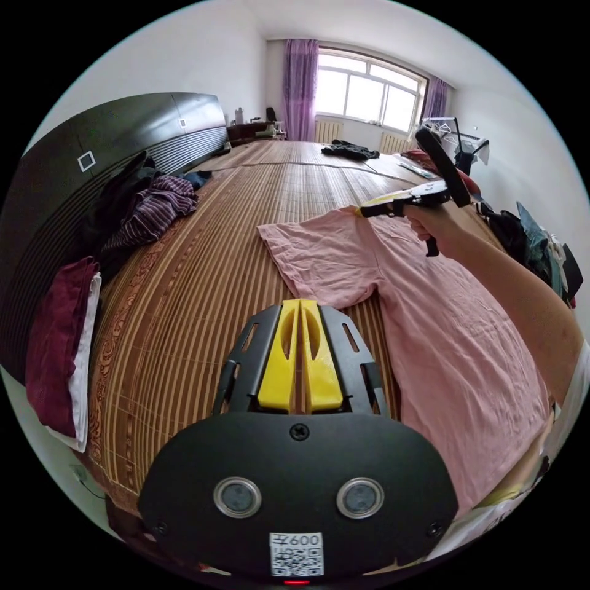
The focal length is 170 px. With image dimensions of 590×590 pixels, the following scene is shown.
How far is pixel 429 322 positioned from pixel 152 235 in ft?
2.804

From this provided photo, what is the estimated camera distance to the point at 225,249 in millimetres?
433

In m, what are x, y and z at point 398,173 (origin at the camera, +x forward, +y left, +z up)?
(1.022, -0.804, 1.031)

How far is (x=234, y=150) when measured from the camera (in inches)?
57.87

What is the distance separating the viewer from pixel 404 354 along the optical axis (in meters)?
0.286

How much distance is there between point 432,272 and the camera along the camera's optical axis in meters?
0.404

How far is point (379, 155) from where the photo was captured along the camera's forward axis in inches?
55.77

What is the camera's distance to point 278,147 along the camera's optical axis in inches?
52.16

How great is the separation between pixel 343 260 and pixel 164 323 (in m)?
0.435

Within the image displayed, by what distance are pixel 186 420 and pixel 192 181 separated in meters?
1.019

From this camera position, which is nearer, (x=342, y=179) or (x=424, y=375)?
(x=424, y=375)

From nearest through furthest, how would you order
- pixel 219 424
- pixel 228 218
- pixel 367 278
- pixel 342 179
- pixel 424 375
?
pixel 219 424 → pixel 424 375 → pixel 367 278 → pixel 228 218 → pixel 342 179

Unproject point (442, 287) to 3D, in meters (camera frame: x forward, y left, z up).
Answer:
(0.377, -0.394, 0.039)

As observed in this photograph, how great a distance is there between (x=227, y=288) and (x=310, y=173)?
2.685 feet

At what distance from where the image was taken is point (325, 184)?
702 mm

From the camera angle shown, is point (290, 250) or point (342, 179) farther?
point (342, 179)

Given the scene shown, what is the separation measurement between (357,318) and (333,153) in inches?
61.60

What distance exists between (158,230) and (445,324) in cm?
90.4

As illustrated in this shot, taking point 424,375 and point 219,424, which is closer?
point 219,424

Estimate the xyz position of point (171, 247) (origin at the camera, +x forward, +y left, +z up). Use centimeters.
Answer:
(44.4, 39.8, 17.0)

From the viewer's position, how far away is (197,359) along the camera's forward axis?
277 mm

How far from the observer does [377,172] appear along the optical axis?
92.0cm

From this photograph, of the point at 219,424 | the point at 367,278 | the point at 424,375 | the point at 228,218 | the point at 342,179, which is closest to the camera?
the point at 219,424
